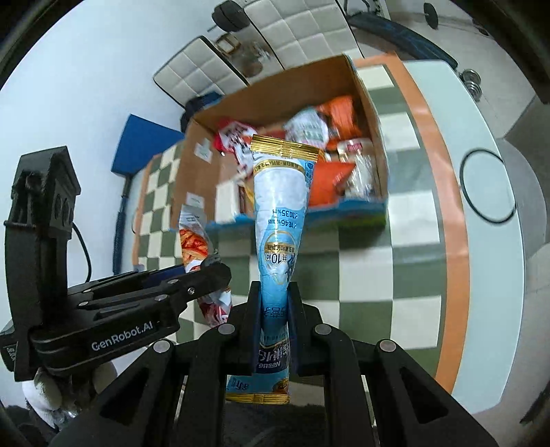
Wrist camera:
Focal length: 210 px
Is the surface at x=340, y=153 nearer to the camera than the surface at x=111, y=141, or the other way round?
surface at x=340, y=153
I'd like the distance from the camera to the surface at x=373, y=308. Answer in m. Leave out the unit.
0.25
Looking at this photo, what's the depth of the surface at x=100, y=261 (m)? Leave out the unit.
0.61
